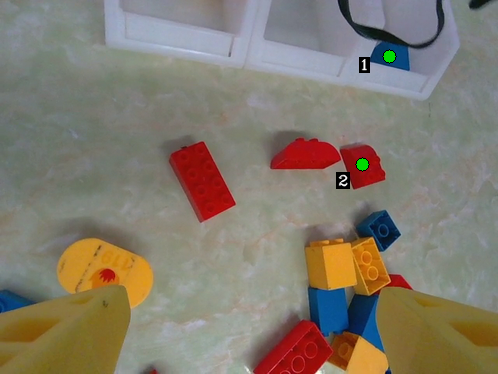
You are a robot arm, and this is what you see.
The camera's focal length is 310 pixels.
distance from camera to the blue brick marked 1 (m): 0.362
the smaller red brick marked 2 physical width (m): 0.038
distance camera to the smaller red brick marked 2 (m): 0.328
